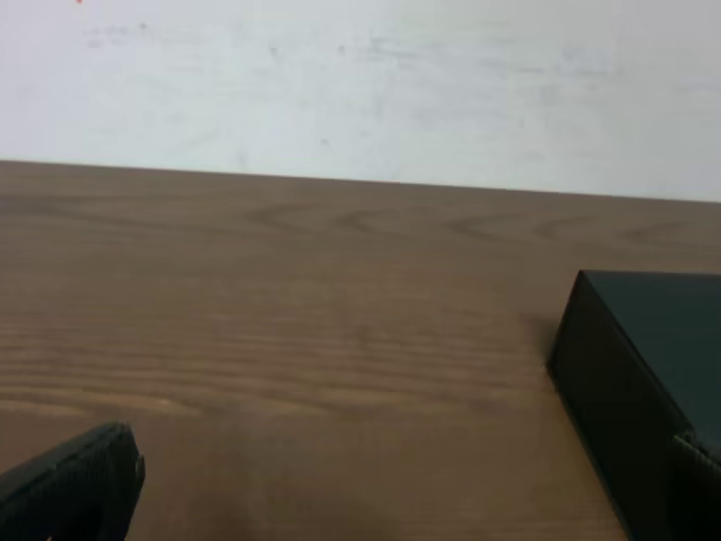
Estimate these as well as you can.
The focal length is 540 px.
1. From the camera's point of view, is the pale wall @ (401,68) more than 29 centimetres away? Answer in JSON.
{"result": true}
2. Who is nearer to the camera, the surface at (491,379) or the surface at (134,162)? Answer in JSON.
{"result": "surface at (491,379)"}
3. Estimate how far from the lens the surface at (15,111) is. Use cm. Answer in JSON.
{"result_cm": 55.6}
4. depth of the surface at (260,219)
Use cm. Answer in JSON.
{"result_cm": 52.0}
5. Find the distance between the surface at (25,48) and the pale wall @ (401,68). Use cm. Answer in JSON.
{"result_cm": 35.4}
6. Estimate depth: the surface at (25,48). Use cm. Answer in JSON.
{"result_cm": 52.3}
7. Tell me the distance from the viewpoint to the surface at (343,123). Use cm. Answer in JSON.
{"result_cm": 57.1}
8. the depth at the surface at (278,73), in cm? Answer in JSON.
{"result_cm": 53.7}
